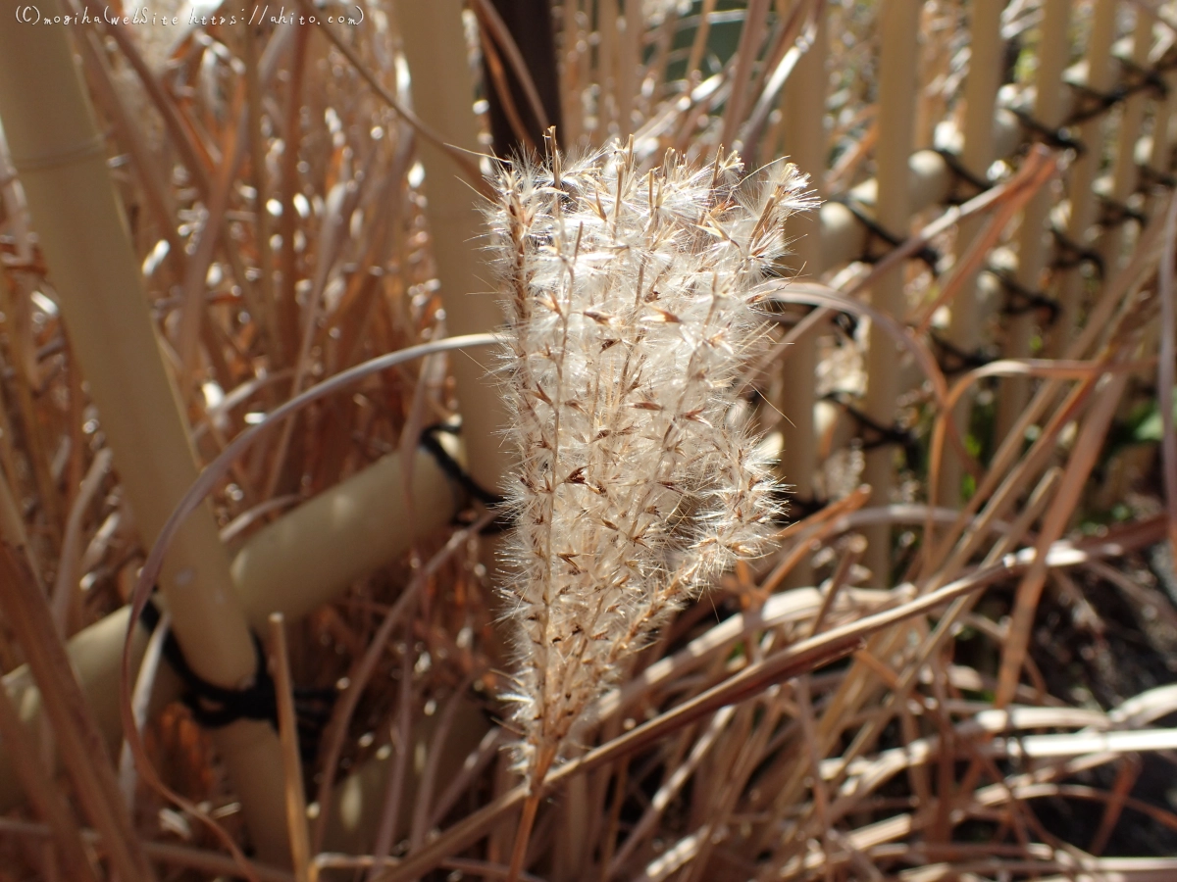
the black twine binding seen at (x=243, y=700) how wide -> Around 4.8 cm
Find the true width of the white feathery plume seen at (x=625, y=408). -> Around 8.2 cm
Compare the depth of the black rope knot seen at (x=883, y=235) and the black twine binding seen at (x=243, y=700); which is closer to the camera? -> The black twine binding
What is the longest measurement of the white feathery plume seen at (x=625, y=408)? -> Around 21.1 cm
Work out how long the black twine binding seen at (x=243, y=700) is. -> Around 10.7 cm
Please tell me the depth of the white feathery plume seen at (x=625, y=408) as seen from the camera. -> Around 38.2 cm
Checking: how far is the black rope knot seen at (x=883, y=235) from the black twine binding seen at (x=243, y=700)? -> Around 57.7 cm
